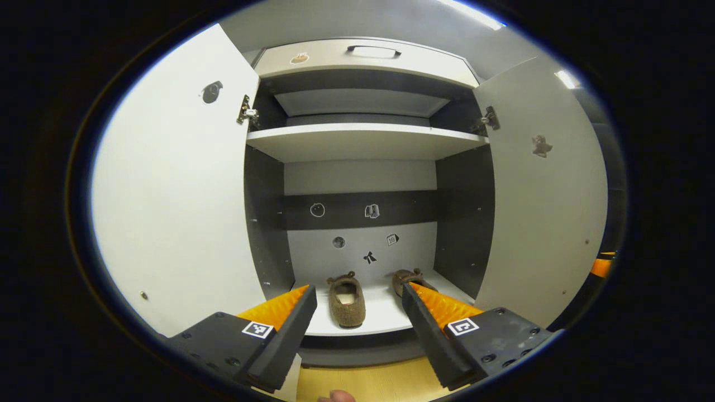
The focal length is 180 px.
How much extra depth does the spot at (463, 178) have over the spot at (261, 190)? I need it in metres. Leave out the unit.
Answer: 0.072
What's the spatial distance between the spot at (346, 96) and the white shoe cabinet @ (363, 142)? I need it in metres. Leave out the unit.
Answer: 0.217
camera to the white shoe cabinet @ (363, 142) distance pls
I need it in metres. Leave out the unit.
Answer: 0.363
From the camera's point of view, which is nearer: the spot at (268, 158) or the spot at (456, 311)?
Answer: spot at (456, 311)
